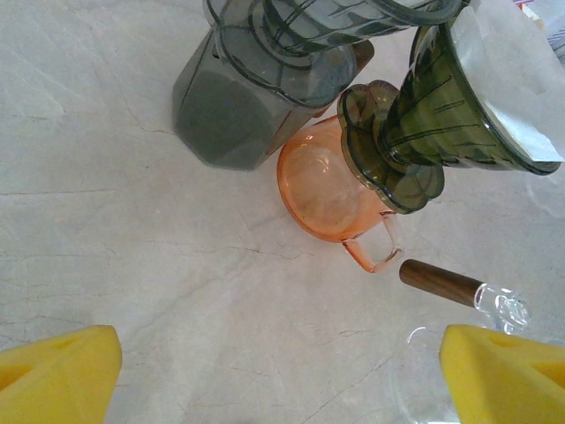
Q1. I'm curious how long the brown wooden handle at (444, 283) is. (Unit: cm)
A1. 6.1 cm

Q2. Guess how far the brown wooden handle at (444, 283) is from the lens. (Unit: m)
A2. 0.263 m

